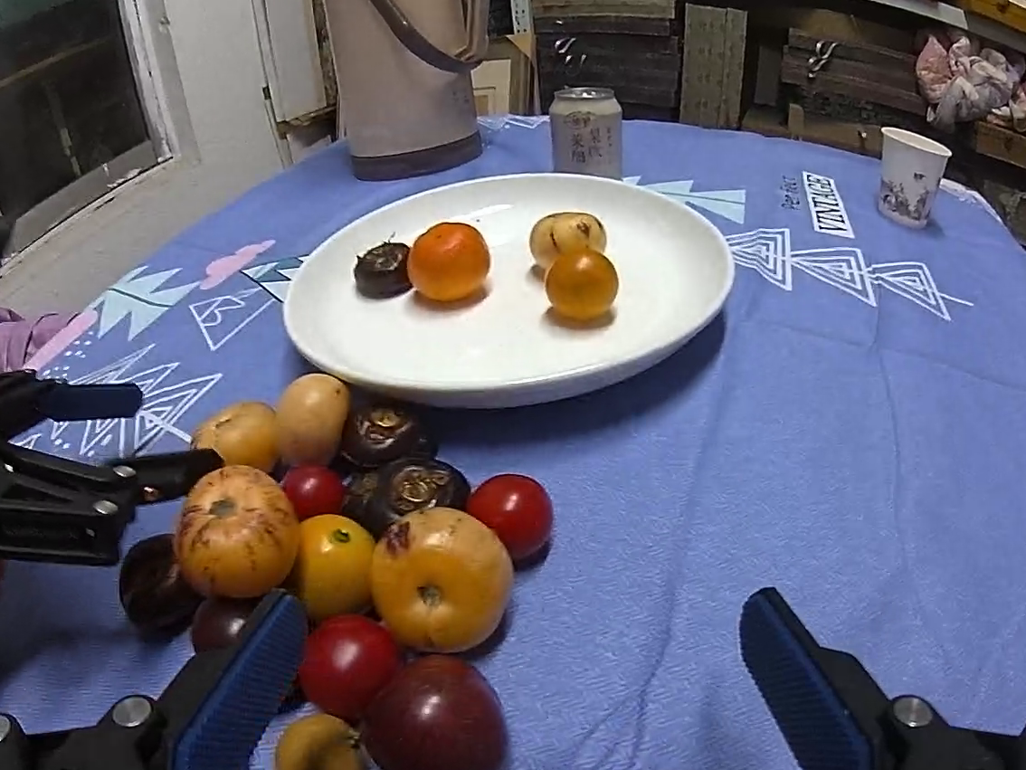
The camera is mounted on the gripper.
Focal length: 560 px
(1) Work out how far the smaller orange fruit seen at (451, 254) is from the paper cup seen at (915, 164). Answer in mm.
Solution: 420 millimetres.
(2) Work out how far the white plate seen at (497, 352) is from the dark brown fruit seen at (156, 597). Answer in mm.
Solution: 196 millimetres.
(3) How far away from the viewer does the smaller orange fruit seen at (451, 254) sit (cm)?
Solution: 29.2 centimetres.
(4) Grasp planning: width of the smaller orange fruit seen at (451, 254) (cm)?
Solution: 4.6 centimetres.
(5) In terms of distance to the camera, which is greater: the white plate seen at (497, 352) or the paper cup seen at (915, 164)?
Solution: The paper cup.
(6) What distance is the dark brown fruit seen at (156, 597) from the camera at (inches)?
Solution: 6.9 inches.
